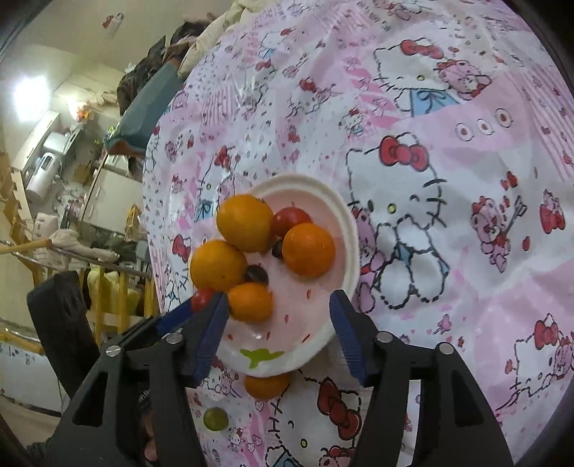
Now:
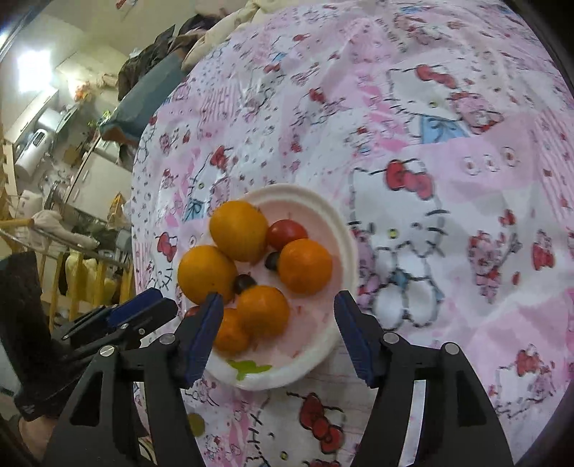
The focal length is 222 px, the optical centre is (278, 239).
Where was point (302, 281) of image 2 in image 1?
[307, 265]
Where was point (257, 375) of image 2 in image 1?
[269, 363]
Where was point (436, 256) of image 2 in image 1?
[437, 227]
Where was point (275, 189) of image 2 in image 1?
[277, 180]
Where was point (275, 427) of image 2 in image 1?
[294, 414]
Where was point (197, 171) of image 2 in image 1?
[204, 173]
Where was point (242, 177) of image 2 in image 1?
[246, 173]
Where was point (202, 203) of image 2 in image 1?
[211, 203]
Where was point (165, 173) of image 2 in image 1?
[174, 179]
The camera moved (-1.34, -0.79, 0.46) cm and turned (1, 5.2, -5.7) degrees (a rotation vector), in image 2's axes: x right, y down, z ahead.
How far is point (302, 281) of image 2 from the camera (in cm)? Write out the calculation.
Same point in image 1: (307, 265)
Lens distortion: small
Without the rotation = (307, 265) rotated by (-1, -5.2, 5.7) degrees = (284, 270)
Disparity in x = 284 - 302 = -18 px
Pixels from centre = 284 - 278 = 6 px
Depth = (focal length * move right - pixels from centre * move ahead) / disparity = (222 * (-1.34) - 6 * 0.46) / (-18) = (-297.48 - 2.76) / (-18) = -300.24 / (-18) = 16.7 cm
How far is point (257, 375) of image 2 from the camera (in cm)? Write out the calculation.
Same point in image 1: (269, 363)
Lens distortion: too large to triangulate
Estimated depth: about 15.3 cm
